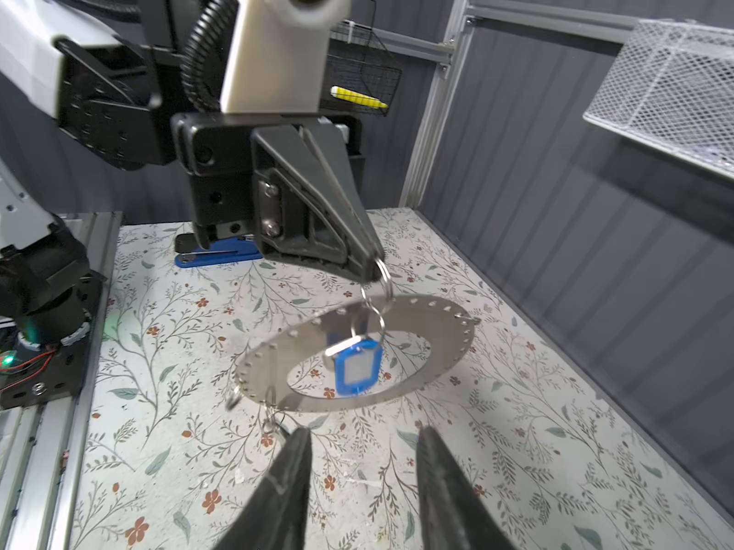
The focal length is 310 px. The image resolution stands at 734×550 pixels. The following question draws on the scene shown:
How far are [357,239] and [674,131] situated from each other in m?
0.438

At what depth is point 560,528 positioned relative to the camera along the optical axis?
0.369m

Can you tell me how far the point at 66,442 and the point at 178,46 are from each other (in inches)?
15.91

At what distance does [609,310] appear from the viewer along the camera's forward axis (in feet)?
1.766

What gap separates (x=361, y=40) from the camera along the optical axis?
622 millimetres

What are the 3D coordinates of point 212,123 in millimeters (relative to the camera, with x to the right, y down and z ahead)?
(-68, -62, 133)

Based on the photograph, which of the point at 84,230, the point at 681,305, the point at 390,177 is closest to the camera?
the point at 681,305

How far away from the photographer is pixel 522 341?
59.1cm

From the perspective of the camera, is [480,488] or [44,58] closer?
[44,58]

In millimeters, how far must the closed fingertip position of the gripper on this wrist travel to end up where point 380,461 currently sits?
333

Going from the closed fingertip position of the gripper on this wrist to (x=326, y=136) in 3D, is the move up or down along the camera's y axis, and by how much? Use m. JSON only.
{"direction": "up", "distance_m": 0.113}

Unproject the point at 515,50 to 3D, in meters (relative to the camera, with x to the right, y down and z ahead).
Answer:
(0.301, -0.427, 0.617)

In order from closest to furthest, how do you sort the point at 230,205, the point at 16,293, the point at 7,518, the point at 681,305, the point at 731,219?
the point at 230,205, the point at 7,518, the point at 16,293, the point at 731,219, the point at 681,305

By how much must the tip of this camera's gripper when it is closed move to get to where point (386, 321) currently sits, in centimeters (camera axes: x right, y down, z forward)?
(0.9, -2.9, 3.8)

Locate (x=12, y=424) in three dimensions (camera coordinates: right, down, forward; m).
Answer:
(-0.385, 0.152, 0.336)

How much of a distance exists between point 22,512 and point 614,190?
2.724 feet

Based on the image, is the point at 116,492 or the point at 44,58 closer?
the point at 44,58

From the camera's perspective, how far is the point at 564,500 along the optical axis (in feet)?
1.291

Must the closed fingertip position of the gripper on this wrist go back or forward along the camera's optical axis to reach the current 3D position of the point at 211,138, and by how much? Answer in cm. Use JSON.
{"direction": "forward", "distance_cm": 3.8}

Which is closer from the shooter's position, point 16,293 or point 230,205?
point 230,205

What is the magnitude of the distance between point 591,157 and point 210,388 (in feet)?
2.253

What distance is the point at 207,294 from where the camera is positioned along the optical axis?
52.3 cm

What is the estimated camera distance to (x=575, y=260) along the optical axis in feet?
1.895

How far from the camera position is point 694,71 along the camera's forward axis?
0.331 m

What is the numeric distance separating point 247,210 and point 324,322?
82 millimetres

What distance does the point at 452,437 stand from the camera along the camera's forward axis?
16.71 inches

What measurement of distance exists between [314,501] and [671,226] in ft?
1.947
